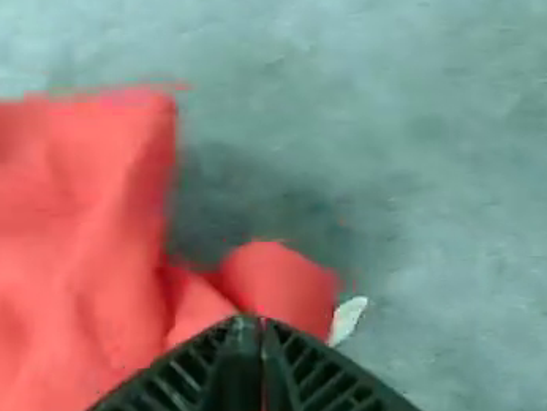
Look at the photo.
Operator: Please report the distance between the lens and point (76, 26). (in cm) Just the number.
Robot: 24.6
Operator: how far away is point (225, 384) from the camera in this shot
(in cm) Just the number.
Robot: 11.7
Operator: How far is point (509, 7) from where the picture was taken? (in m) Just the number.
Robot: 0.228
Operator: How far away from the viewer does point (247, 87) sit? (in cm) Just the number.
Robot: 23.8
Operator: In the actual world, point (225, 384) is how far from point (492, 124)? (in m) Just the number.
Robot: 0.145
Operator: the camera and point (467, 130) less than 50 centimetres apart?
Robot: Yes
